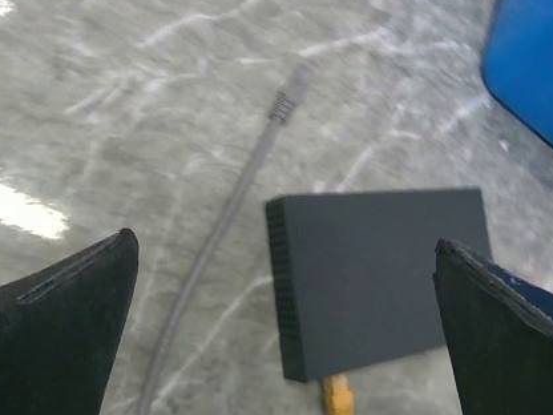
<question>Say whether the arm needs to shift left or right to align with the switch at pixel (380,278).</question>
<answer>Right</answer>
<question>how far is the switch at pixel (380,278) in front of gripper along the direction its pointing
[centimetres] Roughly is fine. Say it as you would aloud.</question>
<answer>Seven centimetres</answer>
